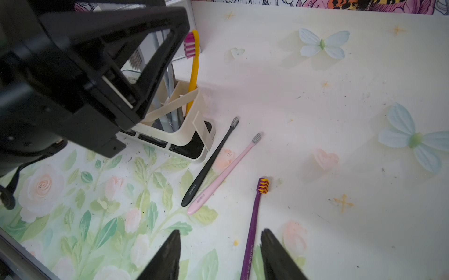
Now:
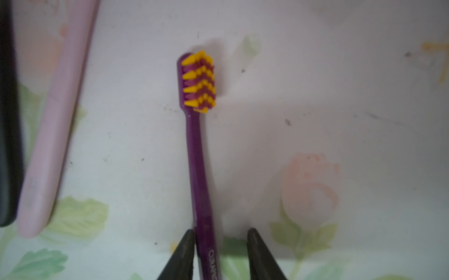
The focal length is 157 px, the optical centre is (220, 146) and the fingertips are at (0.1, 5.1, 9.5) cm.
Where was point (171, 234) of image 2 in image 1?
[236, 235]
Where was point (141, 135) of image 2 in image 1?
[239, 194]
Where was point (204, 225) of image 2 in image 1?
[253, 233]
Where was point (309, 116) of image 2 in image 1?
[296, 208]
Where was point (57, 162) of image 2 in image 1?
[209, 192]
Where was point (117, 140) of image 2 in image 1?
[231, 193]
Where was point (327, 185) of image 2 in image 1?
[302, 237]
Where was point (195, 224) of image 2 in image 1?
[249, 232]
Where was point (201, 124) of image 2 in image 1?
[260, 197]
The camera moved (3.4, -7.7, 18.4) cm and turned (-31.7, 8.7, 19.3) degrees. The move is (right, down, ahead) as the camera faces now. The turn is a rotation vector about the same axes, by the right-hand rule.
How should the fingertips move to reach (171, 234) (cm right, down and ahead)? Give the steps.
Match in image 1: (236, 235)
Lens distortion: small
With the camera's turn undone = (236, 235) rotated by (31.7, -8.7, -19.3) degrees = (223, 136)
Parallax in y = 136 - 234 = -98 px
Pixels from centre = 136 - 146 = -10 px
Depth = (focal length × move down - pixels from centre × move ahead) / parallax = (157 × (-7.7) - (-10) × 18.4) / (-98) = (-1208.9 - (-184)) / (-98) = -1024.9 / (-98) = 10.5 cm
Right of the camera ≈ -3.3 cm
Down from the camera ≈ 5.5 cm
Offset = (right, down, depth) - fingertips = (-3.3, 5.5, 10.5) - (0.1, 5.1, 9.5) = (-3.4, 0.4, 1.0) cm
Between the fingers? maybe
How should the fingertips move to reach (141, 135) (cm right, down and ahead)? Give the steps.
Match in image 1: (239, 194)
Lens distortion: small
With the camera's turn undone = (239, 194) rotated by (31.7, -8.7, -19.3) degrees = (215, 101)
Parallax in x = 215 - 141 = 74 px
Pixels from centre = 215 - 220 = -5 px
Depth = (focal length × move right - pixels from centre × move ahead) / parallax = (157 × 3.4 - (-5) × 18.4) / 74 = (533.8 - (-92)) / 74 = 625.8 / 74 = 8.5 cm
Right of the camera = (x - centre x) × depth / focal length = (141 - 220) × 8.5 / 157 = -4.3 cm
Down from the camera = (y - centre y) × depth / focal length = (135 - 146) × 8.5 / 157 = -0.6 cm
Offset = (right, down, depth) - fingertips = (-4.3, -0.6, 8.5) - (0.1, 5.1, 9.5) = (-4.4, -5.7, -1.0) cm
Between the fingers? no
